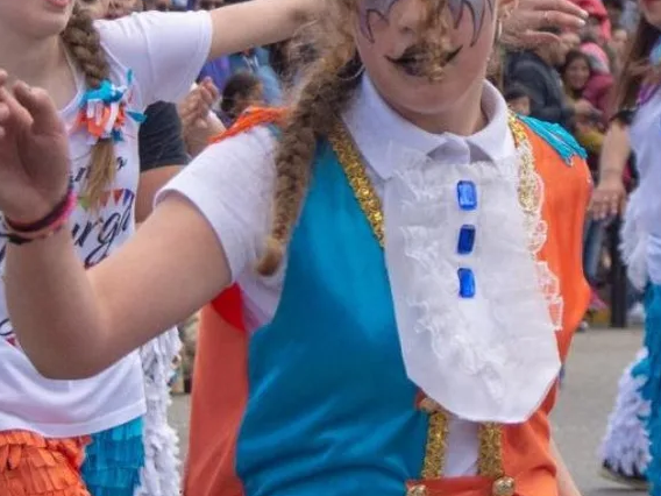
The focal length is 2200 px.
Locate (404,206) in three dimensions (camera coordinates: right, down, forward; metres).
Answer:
(0.09, -0.05, 2.70)

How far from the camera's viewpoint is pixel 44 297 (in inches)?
90.1

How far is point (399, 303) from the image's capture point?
8.78ft

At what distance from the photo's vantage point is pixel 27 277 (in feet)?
7.47

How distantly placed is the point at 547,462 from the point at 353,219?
42 cm

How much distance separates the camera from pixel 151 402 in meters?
6.32

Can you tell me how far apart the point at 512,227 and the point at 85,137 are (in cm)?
124

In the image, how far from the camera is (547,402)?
283 centimetres

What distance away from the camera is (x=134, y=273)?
246 cm

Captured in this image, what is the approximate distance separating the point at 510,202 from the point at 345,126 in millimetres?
237

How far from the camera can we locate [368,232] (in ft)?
8.83

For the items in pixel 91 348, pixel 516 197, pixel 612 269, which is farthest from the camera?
pixel 612 269

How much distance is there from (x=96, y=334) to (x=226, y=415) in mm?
426

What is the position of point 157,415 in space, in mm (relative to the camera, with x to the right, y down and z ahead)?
(-498, 482, 6389)

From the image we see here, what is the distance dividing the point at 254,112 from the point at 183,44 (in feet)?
4.22

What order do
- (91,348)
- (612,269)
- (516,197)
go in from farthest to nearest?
(612,269) → (516,197) → (91,348)

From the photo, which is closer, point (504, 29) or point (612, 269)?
point (504, 29)

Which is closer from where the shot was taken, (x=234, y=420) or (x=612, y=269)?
(x=234, y=420)

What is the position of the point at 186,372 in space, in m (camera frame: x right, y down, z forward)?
(-0.77, 0.67, 11.93)

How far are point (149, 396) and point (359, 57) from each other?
3560mm

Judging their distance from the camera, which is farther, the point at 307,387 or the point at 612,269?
the point at 612,269

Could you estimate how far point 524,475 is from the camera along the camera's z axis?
9.12 feet

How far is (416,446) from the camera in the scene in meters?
2.69
